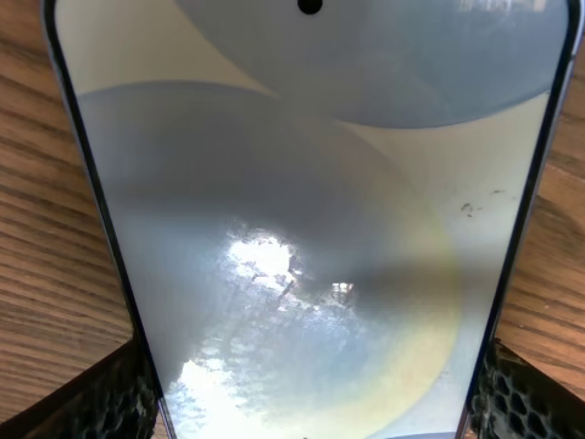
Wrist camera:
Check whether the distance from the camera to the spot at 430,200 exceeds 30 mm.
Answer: Yes.
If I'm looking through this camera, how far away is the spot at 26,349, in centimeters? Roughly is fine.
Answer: 10
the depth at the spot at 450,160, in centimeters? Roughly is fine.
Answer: 7
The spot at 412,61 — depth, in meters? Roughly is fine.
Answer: 0.06
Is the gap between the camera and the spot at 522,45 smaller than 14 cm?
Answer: Yes.
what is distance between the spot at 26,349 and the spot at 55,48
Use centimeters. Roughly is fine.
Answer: 7
